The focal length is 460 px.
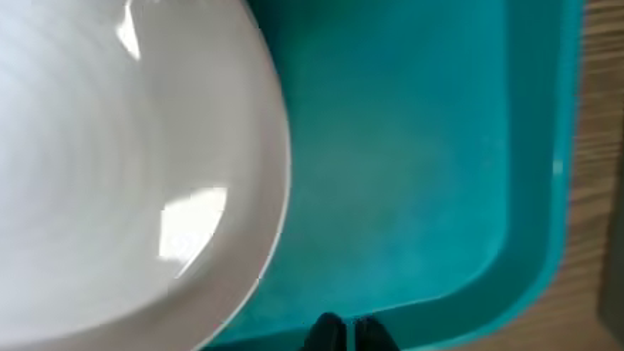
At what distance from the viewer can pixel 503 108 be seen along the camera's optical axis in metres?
0.15

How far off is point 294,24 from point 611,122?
11.6 centimetres

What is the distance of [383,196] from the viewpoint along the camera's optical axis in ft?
0.54

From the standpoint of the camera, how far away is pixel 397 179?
16.2 cm

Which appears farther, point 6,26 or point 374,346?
point 6,26

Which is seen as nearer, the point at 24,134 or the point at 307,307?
the point at 24,134

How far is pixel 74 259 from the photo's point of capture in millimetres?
161

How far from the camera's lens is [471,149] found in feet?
0.51

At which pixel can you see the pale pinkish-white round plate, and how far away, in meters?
[67,157], 0.146 meters

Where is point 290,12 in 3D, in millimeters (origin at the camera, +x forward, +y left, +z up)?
(131, 6, 46)

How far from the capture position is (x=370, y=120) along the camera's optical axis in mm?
150

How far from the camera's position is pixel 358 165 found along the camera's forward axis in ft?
0.52

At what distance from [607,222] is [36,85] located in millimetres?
208

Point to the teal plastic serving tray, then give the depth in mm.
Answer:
(421, 171), 160 mm

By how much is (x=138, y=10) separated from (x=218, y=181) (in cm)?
5.3

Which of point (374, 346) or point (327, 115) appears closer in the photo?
point (374, 346)

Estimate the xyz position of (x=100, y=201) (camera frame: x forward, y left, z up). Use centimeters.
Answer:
(15.3, 6.7, -0.8)

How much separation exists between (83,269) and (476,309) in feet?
0.49

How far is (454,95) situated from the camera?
0.14 metres
